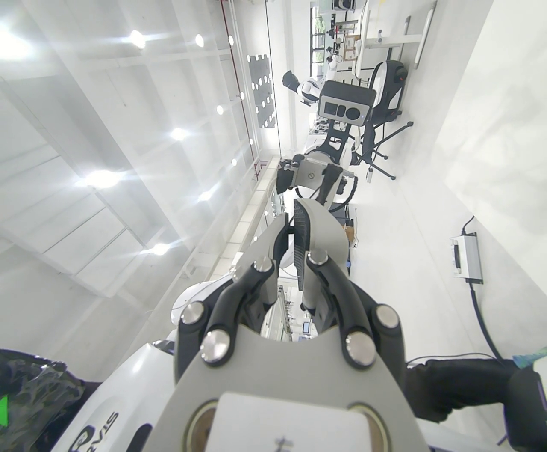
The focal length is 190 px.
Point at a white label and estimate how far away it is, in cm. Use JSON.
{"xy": [290, 423], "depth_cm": 4.4}
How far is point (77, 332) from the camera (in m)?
2.845
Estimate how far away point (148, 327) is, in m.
3.655
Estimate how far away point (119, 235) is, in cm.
328.0
